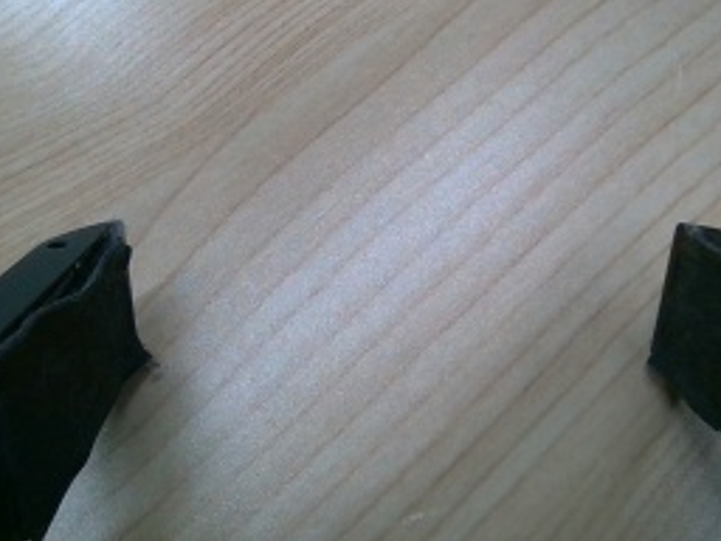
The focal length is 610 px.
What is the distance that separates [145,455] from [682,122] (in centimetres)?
11.4

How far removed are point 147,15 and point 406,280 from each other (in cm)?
8.2

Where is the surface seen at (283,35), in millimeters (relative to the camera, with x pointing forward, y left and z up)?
(127, 16, 50)

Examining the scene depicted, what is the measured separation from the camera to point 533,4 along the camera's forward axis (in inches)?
5.22

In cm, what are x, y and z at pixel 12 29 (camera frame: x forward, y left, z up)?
(12.5, 7.5, 5.2)

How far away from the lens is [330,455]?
93 mm

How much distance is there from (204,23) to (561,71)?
0.076 m

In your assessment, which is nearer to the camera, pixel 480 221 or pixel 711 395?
pixel 711 395

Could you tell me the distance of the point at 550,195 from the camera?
11.3cm

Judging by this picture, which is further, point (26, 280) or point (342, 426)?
point (342, 426)

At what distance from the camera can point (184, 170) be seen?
0.112 m

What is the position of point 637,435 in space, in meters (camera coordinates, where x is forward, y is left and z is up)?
(0.096, -0.042, -0.025)

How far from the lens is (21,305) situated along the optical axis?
0.065 meters

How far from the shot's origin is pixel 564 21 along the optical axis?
0.131m

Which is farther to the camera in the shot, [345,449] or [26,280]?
[345,449]

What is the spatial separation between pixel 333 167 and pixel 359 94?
1.8 cm

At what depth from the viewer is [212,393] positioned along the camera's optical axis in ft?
0.314

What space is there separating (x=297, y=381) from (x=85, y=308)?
0.036m

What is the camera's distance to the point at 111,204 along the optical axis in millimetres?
109

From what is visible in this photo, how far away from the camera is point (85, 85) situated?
0.120 meters

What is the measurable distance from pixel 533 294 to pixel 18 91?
10.7cm
